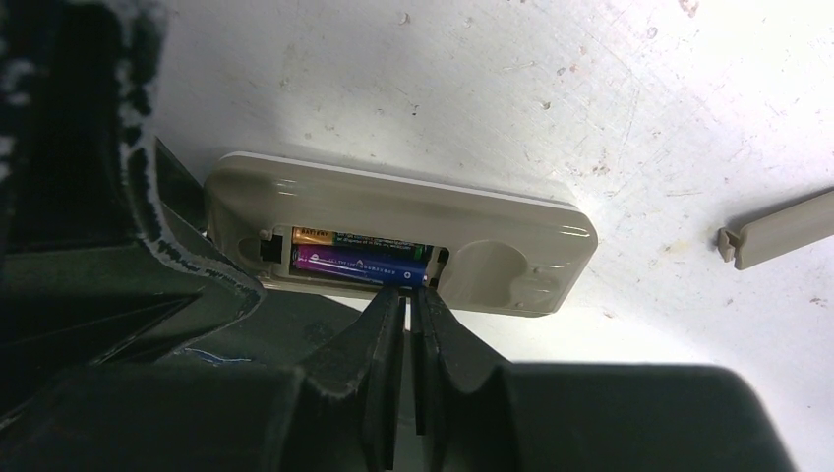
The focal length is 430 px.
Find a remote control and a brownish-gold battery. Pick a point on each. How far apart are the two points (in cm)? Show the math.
Remote control: pixel (393, 211), depth ≈ 13.4 cm
Brownish-gold battery: pixel (325, 237), depth ≈ 13.7 cm
Difference in the image plane ≈ 2.4 cm
Depth difference = 13.7 - 13.4 = 0.3 cm
Straight-line distance = √(difference in the image plane² + depth difference²) = √(2.4² + 0.3²) = 2.4 cm
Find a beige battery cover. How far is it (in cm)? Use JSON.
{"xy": [777, 231], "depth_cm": 16.4}
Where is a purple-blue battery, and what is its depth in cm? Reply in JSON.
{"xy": [359, 264], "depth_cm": 14.1}
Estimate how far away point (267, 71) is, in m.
0.123
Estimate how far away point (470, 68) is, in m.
0.126
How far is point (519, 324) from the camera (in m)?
0.200
